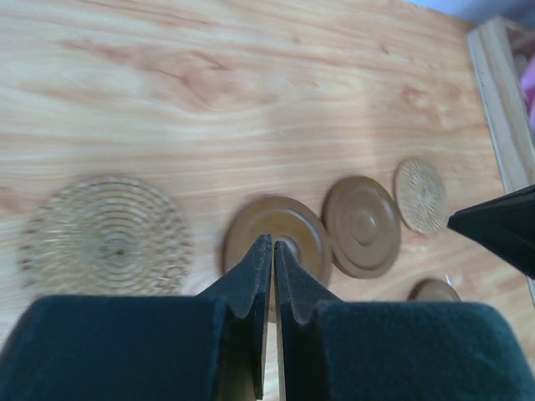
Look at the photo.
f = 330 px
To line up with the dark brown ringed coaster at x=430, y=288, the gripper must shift right.
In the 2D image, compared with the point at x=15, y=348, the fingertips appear higher.
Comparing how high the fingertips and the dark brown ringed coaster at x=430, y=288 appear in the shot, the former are higher.
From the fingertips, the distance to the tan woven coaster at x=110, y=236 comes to 13.5 centimetres.
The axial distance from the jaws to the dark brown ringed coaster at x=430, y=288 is 9.6 centimetres.
